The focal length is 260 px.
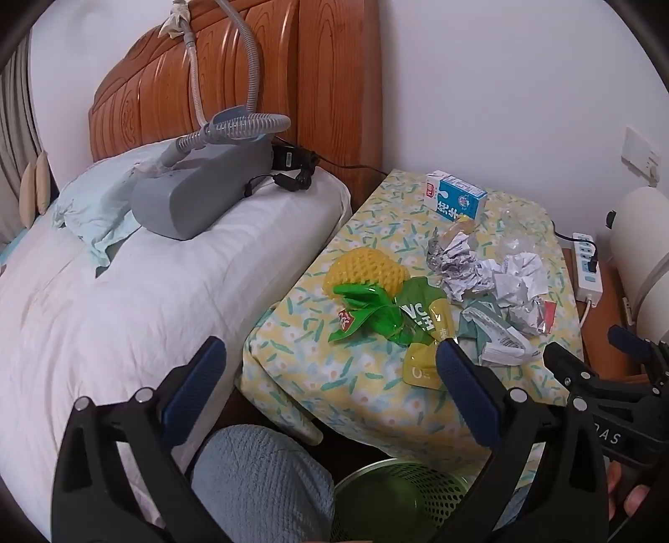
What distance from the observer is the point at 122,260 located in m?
0.307

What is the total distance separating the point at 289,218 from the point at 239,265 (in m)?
0.111

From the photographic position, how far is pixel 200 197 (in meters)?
0.320

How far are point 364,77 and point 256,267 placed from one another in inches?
15.11

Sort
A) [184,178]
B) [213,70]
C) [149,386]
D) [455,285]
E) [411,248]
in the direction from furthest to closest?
[213,70], [411,248], [184,178], [455,285], [149,386]

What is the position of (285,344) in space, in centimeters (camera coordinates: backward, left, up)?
(-25.7, 4.6, -7.5)

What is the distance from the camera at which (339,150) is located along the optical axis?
18.09 inches

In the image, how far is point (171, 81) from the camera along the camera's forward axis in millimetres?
474

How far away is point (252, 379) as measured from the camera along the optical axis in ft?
0.865

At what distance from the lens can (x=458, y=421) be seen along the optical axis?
7.21 inches

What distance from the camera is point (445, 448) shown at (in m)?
0.188

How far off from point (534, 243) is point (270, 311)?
1.194ft

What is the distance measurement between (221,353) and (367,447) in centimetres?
39.6

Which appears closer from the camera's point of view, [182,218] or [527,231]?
[182,218]

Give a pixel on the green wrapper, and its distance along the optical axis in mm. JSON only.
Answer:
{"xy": [376, 317], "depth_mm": 240}

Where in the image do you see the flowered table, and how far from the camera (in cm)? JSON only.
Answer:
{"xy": [376, 375], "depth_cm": 22.5}

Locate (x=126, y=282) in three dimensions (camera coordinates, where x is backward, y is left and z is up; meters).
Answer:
(-0.261, 0.267, -0.014)

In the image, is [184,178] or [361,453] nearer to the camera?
[184,178]

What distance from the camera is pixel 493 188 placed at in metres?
0.502
